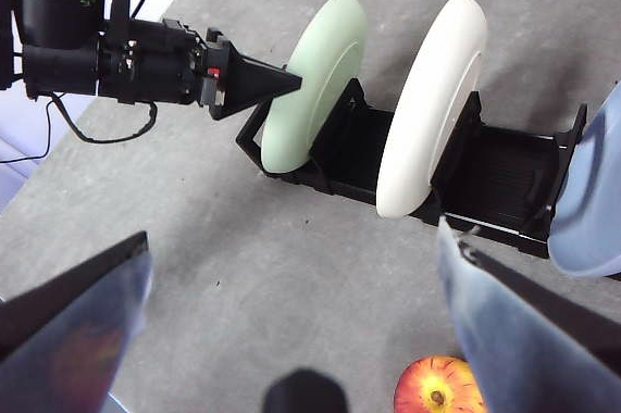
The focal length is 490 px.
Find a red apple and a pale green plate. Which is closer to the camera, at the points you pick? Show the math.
Red apple: pixel (439, 386), depth ~ 35.0 cm
Pale green plate: pixel (317, 82), depth ~ 43.3 cm
Compare the depths: 35.0 < 43.3
Closer to the camera: red apple
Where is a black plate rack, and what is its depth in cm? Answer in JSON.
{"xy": [485, 185], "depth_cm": 47.3}
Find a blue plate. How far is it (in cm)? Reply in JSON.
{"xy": [594, 207], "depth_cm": 40.4}
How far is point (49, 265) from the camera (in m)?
0.69
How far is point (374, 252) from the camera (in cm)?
48.8
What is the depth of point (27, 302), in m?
0.09
